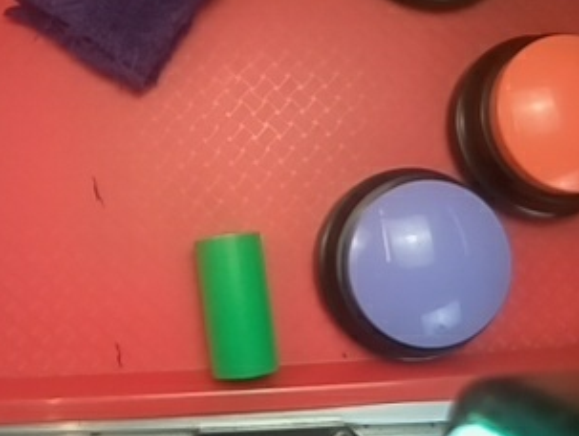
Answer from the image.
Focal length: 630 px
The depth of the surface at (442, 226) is 27 cm.
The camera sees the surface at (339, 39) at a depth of 31 cm.
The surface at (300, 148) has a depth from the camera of 30 cm.
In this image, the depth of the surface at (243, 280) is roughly 27 cm.
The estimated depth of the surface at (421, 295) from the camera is 26 cm.
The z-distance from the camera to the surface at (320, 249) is 29 cm.
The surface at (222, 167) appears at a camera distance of 30 cm.
